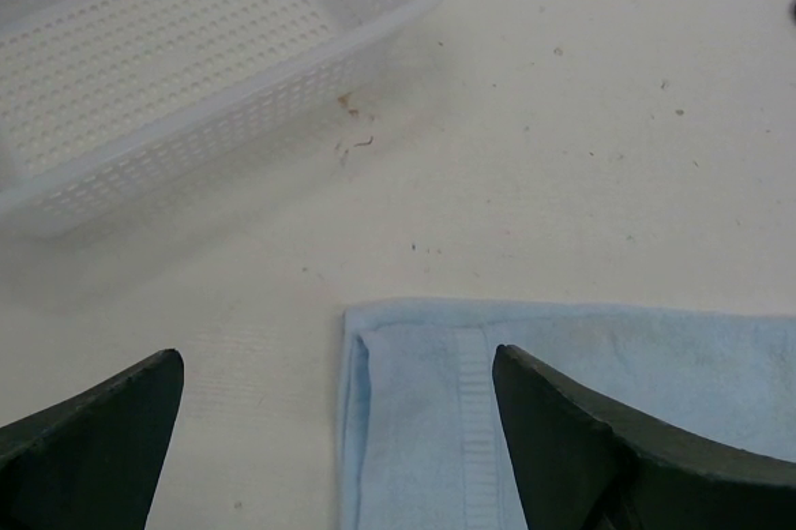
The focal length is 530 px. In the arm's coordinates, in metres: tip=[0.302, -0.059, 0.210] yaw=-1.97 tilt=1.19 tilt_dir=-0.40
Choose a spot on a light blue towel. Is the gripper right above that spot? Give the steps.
Light blue towel: at (431, 504)
Spot straight below the gripper: (345, 413)
Offset right in the picture: about 0.052 m
Offset up in the picture: about -0.053 m
Picture right, in the arm's axes = (cos(yaw), sin(yaw)) = (cos(-1.97), sin(-1.97)) = (-0.389, -0.921)
Picture up, in the arm's axes = (-sin(yaw), cos(yaw)) = (0.921, -0.389)
Move = offset right * picture right + offset up * picture up = 0.052 * (-0.389, -0.921) + (-0.053) * (0.921, -0.389) = (-0.069, -0.027) m
Goal = tip + move = (0.302, -0.059) + (-0.069, -0.027) = (0.233, -0.086) m
Length of the move = sqrt((-0.069)^2 + (-0.027)^2) = 0.074 m
Lined up (within 0.02 m)? 0.074 >= 0.02, so no
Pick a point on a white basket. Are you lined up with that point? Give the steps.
White basket: at (97, 64)
Spot straight below the gripper: (345, 413)
Offset right in the picture: about -0.198 m
Offset up in the picture: about 0.262 m
Picture right, in the arm's axes = (cos(yaw), sin(yaw)) = (cos(-1.97), sin(-1.97)) = (-0.389, -0.921)
Picture up, in the arm's axes = (-sin(yaw), cos(yaw)) = (0.921, -0.389)
Move = offset right * picture right + offset up * picture up = -0.198 * (-0.389, -0.921) + 0.262 * (0.921, -0.389) = (0.318, 0.080) m
Goal = tip + move = (0.302, -0.059) + (0.318, 0.080) = (0.620, 0.021) m
Length of the move = sqrt(0.318^2 + 0.080^2) = 0.328 m
Lined up (within 0.02 m)? 0.328 >= 0.02, so no
